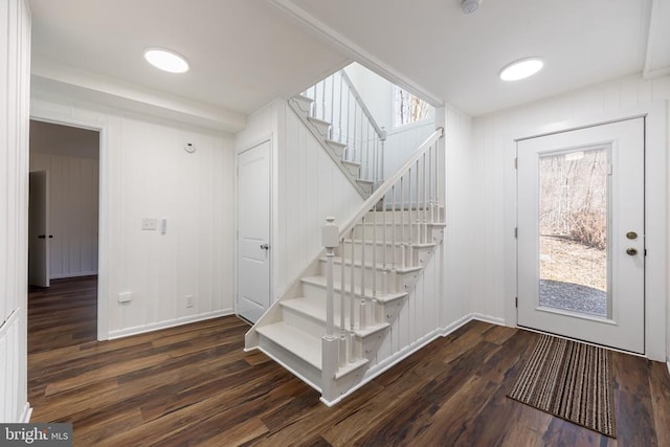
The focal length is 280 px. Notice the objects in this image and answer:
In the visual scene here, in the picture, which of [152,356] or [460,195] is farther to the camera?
[460,195]

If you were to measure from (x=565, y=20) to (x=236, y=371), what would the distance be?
3259mm

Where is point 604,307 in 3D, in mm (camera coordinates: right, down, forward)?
(2412, 749, 2469)

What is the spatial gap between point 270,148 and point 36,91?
194cm

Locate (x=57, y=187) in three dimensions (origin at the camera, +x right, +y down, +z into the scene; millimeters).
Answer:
(-5687, -728, 5645)

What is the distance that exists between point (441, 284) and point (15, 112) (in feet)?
10.5

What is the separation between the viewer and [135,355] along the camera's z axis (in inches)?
93.2

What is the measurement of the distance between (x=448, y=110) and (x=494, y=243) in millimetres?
1546

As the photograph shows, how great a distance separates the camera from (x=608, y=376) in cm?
201

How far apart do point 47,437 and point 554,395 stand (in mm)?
2890

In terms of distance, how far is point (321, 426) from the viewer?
61.1 inches

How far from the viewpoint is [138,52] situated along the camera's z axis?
6.77 feet

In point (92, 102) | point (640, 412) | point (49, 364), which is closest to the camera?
point (640, 412)

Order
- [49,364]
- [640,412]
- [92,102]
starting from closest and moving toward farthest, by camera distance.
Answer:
[640,412], [49,364], [92,102]

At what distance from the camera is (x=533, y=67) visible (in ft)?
7.20

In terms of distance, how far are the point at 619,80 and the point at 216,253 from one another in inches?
170

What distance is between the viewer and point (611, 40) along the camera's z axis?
1.87m

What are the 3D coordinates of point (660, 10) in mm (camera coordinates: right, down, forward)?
(1833, -1198, 1556)

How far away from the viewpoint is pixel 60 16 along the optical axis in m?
1.70

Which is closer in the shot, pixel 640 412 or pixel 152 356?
pixel 640 412

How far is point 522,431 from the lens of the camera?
1.51m

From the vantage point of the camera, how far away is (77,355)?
234 cm

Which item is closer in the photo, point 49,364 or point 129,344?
point 49,364
